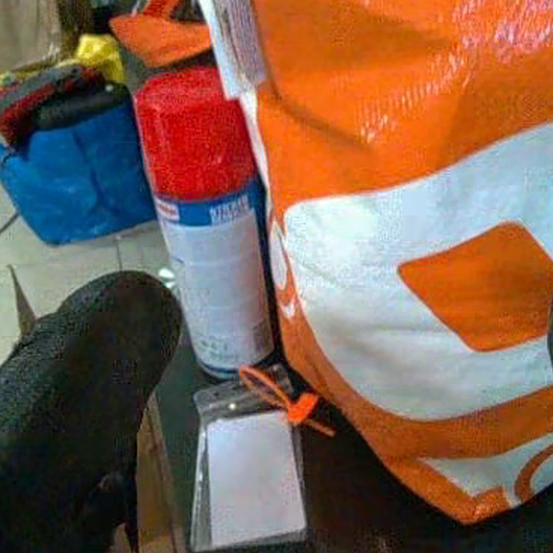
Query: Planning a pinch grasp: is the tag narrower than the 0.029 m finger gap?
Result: no
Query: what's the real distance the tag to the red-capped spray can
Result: about 0.151 m
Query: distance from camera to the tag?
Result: about 0.367 m
